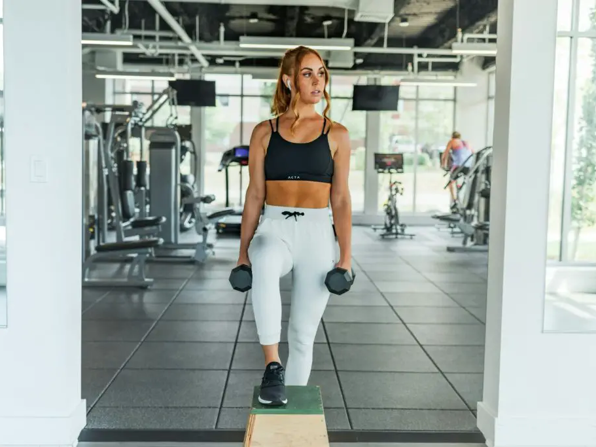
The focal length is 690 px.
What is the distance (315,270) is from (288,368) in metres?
0.41

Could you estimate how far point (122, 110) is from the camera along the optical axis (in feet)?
26.6

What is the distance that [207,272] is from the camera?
7.81 m

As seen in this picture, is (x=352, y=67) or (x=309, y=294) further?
(x=352, y=67)

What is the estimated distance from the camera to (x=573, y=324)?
9.70 ft

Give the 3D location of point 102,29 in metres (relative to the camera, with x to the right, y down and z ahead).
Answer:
(-3.33, -3.30, 11.78)

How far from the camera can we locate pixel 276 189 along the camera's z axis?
2431 millimetres

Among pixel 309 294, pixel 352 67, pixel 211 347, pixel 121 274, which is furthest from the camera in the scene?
pixel 352 67

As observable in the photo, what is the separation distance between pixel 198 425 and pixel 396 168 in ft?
32.6

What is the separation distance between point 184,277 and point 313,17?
20.3 feet

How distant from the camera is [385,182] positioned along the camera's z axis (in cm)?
1611

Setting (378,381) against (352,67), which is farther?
(352,67)

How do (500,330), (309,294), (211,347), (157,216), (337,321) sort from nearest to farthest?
(309,294)
(500,330)
(211,347)
(337,321)
(157,216)

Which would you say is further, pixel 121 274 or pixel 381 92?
pixel 381 92

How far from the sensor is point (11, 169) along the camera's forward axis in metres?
2.81

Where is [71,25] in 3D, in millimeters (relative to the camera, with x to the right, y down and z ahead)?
(-924, -807, 2826)

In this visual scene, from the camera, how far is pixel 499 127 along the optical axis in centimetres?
299

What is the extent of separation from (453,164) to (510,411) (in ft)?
33.9

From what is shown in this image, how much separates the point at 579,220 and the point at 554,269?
12.6 inches

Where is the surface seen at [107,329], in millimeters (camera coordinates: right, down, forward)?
(-1397, 777, 5079)

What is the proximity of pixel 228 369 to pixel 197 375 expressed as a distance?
0.22m

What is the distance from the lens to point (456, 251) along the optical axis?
990 cm

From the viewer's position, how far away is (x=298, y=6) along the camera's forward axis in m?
11.0
